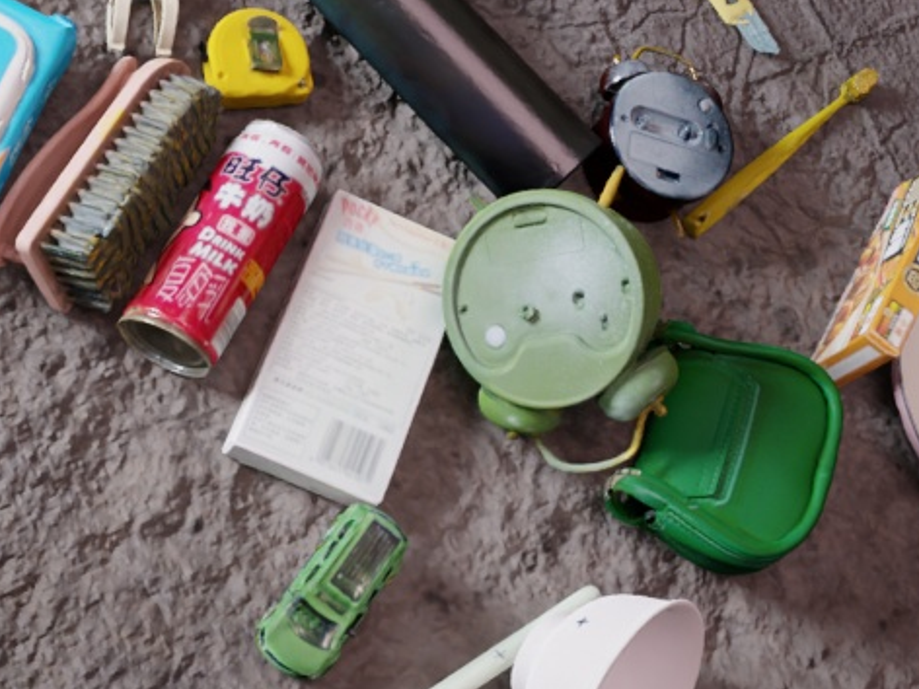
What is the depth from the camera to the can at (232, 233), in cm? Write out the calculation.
Edges: (300, 134), (155, 363)
True size parallel to the image plane ≈ 14.3 cm
Size in pixels = √((300 - 155)² + (363 - 134)²) = 271 px
Focal length ≈ 1790 px
Distance from the camera = focal length × true size / size in pixels = 1790 × 14.3 / 271 = 94.5 cm
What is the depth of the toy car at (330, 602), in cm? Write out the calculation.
Edges: (390, 516), (278, 667)
True size parallel to the image plane ≈ 9.5 cm
Size in pixels = √((390 - 278)² + (667 - 516)²) = 188 px
Distance from the camera = focal length × true size / size in pixels = 1790 × 9.5 / 188 = 90.5 cm
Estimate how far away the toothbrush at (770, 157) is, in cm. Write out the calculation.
Edges: (680, 232), (878, 73)
True size parallel to the image plane ≈ 16.3 cm
Size in pixels = √((878 - 680)² + (232 - 73)²) = 254 px
Distance from the camera = focal length × true size / size in pixels = 1790 × 16.3 / 254 = 114.9 cm
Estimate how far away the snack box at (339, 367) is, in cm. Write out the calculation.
Edges: (407, 218), (295, 485)
True size parallel to the image plane ≈ 15.6 cm
Size in pixels = √((407 - 295)² + (485 - 218)²) = 290 px
Distance from the camera = focal length × true size / size in pixels = 1790 × 15.6 / 290 = 96.3 cm
